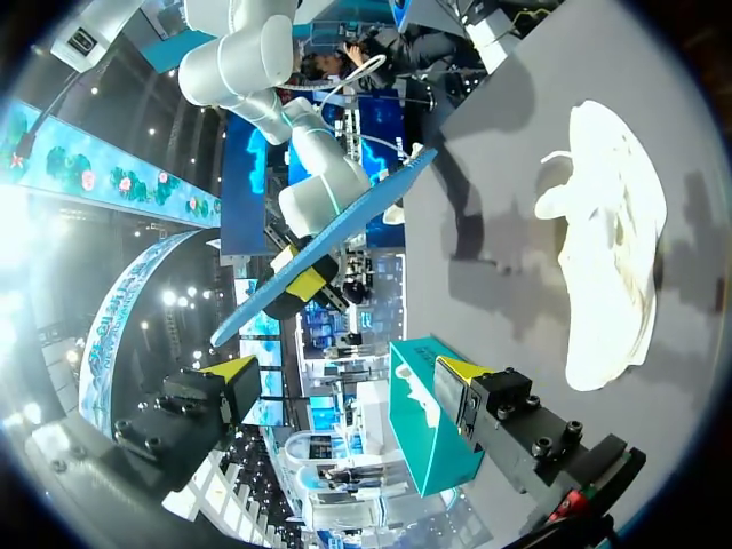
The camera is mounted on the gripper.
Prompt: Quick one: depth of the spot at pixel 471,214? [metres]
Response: 0.477m

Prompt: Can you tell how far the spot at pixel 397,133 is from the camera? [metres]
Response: 2.182m

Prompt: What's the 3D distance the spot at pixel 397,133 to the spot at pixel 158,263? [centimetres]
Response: 424.4cm

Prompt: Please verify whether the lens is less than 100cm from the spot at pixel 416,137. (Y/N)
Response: N

